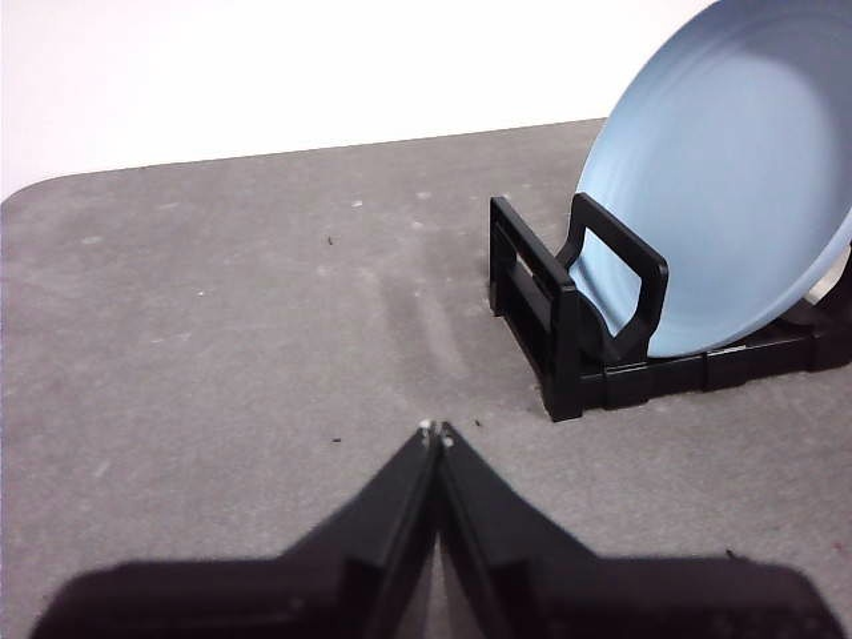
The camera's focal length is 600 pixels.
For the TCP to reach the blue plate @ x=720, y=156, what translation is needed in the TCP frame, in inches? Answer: right 6 inches; up 2 inches; forward 9 inches
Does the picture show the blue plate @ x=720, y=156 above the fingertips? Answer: yes
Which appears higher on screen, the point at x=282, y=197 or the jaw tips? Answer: the point at x=282, y=197
